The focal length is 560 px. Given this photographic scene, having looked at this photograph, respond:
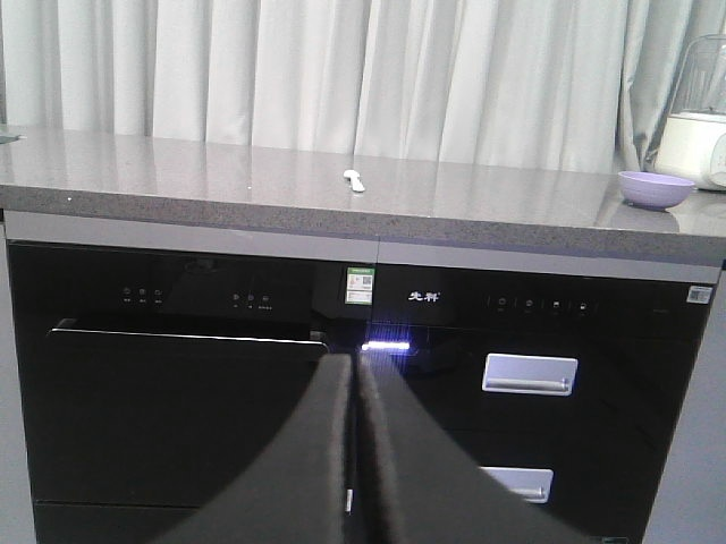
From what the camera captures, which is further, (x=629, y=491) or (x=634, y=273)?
(x=629, y=491)

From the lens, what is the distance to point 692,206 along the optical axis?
115.6 centimetres

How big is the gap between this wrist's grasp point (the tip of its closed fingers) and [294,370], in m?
0.874

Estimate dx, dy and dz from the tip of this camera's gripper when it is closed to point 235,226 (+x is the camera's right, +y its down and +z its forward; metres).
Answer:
(-0.181, -0.064, 0.763)

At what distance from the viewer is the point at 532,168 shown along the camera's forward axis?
4.960 ft

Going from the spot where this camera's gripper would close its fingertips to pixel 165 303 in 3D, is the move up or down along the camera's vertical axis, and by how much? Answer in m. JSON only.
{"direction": "down", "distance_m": 0.061}

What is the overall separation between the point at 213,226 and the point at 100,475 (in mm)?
515

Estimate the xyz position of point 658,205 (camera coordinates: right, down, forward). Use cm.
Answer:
(57.6, -7.8, 105.9)

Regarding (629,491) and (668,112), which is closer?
(629,491)

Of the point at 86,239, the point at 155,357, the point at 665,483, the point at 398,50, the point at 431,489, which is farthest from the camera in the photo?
the point at 398,50

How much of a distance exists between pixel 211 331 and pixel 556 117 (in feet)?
3.476

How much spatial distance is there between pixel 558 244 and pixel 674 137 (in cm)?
72.3

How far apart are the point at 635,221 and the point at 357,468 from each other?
38.83 inches

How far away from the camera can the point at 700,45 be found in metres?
1.405

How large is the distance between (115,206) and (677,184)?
1.016 meters

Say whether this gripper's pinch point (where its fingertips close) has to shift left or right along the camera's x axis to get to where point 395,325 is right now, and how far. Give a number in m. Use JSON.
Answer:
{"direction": "right", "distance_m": 0.077}

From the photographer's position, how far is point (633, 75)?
56.93 inches

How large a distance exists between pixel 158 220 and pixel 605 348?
30.83 inches

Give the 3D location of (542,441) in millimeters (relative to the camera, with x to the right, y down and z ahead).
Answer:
(354, 357, 1041)

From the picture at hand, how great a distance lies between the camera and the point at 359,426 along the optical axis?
4.34 inches

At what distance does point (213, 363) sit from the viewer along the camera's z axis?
95.4 cm

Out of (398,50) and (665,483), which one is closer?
(665,483)

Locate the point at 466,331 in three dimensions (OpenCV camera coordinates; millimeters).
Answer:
(201, 145, 967)

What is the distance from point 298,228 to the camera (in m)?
0.889

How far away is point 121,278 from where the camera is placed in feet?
2.971

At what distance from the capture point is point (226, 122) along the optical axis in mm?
1447

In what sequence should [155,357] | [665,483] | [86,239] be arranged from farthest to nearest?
[665,483]
[155,357]
[86,239]
